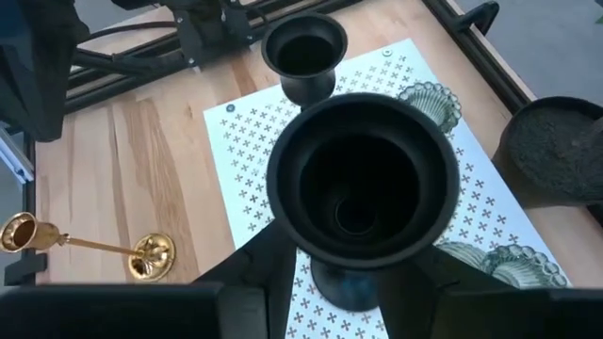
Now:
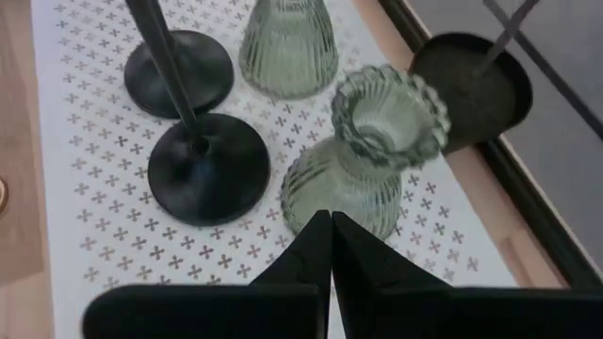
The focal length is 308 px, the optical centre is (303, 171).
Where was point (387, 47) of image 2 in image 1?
[473, 96]
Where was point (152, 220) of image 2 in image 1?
[320, 308]
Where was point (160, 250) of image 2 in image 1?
[329, 331]
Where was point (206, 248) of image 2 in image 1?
[361, 331]
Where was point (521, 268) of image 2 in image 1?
out of view
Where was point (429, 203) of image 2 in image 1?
hidden
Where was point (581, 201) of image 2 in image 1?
out of view
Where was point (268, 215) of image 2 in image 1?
hidden
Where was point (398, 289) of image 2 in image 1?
on the gripper
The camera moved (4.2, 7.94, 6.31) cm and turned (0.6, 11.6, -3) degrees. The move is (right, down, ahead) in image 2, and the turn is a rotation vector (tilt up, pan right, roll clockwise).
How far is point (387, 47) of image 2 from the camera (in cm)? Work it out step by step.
Same point in image 1: (473, 96)
Lens distortion: small
With the camera's turn undone = (473, 96) rotated by (-0.6, -11.6, 3) degrees = (402, 112)
Shift in y = 112 − 47 = 65 px
Pixels from centre = 112 − 171 = -59 px
Depth = (focal length × move down − pixels from centre × move ahead) / shift = (308 × 7.94 − (-59) × 6.31) / 65 = (2445.52 − (-372.29)) / 65 = 2817.81 / 65 = 43.4 cm
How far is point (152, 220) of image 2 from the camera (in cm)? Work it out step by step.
Same point in image 1: (320, 308)
Lens distortion: small
With the camera's turn undone = (320, 308) rotated by (-0.6, -11.6, 3) degrees = (250, 313)
Shift in x = 250 − 152 = 98 px
Pixels from centre = 250 − 303 = -53 px
Depth = (focal length × move right − pixels from centre × move ahead) / shift = (308 × 4.2 − (-53) × 6.31) / 98 = (1293.6 − (-334.43)) / 98 = 1628.03 / 98 = 16.6 cm
